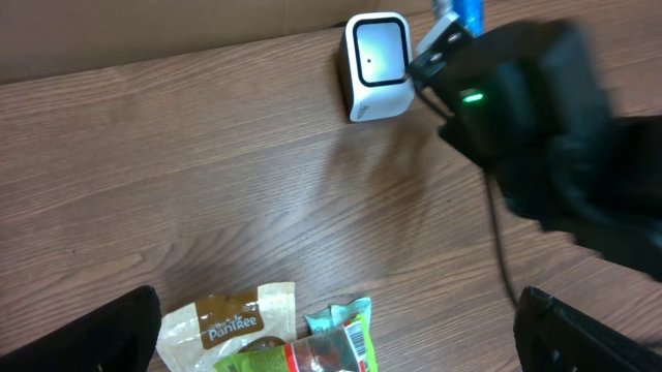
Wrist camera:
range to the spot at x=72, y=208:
409 millimetres
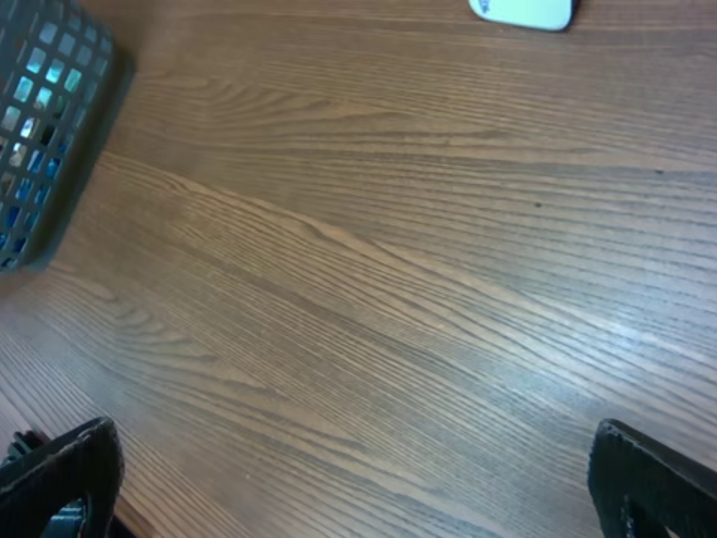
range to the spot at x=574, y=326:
350 millimetres
